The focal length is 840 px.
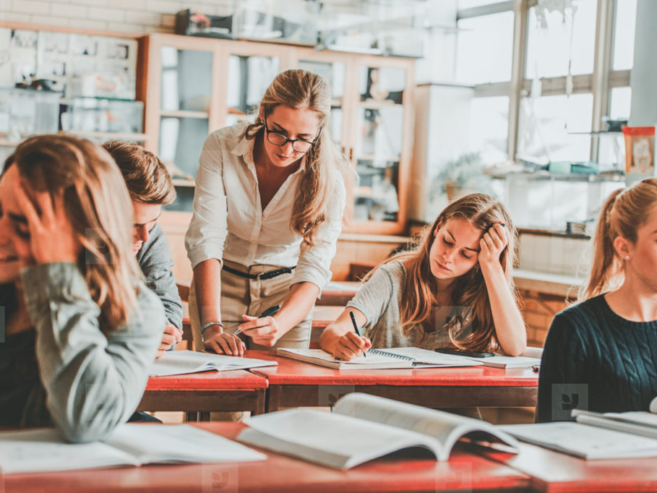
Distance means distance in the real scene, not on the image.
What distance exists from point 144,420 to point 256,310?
2.67 ft

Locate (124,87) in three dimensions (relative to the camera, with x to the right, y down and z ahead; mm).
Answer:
(-1314, -1027, 5420)

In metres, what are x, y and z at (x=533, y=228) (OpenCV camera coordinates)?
(1.20, -0.10, 4.90)

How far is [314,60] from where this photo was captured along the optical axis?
5.69m

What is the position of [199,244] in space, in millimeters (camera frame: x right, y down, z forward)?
(-353, -5, 2306)

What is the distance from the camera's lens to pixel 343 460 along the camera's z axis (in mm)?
1104

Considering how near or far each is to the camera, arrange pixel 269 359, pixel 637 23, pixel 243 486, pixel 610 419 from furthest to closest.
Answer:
pixel 637 23, pixel 269 359, pixel 610 419, pixel 243 486

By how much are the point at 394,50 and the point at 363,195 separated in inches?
40.5

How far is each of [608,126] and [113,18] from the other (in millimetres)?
3263

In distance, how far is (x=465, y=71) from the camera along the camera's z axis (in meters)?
6.11

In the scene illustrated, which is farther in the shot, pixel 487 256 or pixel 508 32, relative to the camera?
pixel 508 32

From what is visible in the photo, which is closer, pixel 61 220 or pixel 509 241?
pixel 61 220

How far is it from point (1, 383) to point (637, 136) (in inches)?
138

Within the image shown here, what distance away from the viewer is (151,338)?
1.27 metres

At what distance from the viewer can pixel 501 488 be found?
3.68ft

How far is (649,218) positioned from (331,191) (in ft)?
3.06

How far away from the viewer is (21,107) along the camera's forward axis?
16.8 feet

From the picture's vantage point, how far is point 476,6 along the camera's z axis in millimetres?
5923

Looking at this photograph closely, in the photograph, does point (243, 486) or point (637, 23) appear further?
point (637, 23)

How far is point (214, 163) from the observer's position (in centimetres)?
242

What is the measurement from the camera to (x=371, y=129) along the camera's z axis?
5931 mm

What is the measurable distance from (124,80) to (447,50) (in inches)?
91.6

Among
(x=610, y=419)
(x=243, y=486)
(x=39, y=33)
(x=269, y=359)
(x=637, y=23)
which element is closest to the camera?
(x=243, y=486)
